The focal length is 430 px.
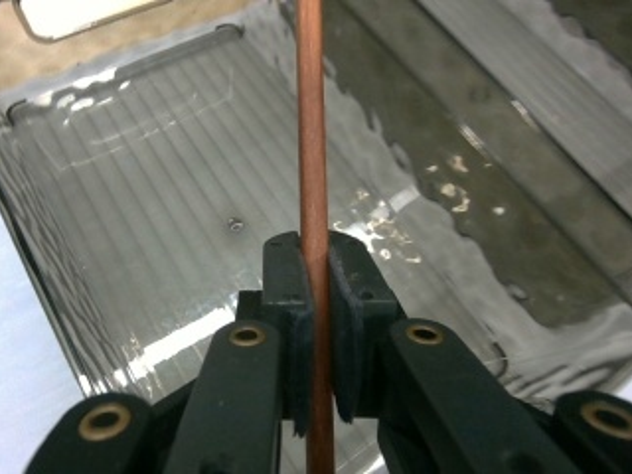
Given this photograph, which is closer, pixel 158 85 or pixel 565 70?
pixel 158 85

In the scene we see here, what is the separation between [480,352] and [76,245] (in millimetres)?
198

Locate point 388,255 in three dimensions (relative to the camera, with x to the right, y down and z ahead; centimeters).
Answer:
(3.6, 0.9, 22.1)

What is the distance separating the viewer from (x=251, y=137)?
0.238 meters

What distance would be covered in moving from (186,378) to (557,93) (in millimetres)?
283

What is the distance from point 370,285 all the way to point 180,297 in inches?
5.26

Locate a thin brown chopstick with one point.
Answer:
(311, 119)

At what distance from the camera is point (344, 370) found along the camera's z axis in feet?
0.274

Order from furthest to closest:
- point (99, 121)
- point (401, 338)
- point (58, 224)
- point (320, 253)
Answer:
point (99, 121)
point (58, 224)
point (320, 253)
point (401, 338)

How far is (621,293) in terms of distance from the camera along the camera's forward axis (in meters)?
0.146

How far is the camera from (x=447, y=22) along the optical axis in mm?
304

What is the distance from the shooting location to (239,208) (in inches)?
8.60

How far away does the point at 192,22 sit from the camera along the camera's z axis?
0.840 ft

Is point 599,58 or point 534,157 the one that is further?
point 599,58

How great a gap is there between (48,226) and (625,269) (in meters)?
0.227

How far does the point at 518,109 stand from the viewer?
0.173m

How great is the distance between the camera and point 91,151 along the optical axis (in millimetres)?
218

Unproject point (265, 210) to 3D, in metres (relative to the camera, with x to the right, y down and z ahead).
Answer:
(-0.026, -0.014, 0.221)
